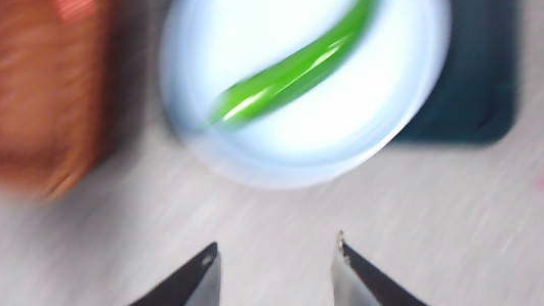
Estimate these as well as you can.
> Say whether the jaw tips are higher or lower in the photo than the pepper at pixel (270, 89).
lower
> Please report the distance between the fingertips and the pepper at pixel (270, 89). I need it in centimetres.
approx. 20.6 cm
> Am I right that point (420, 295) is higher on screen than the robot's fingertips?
no
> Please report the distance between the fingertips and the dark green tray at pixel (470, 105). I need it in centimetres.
approx. 21.7 cm
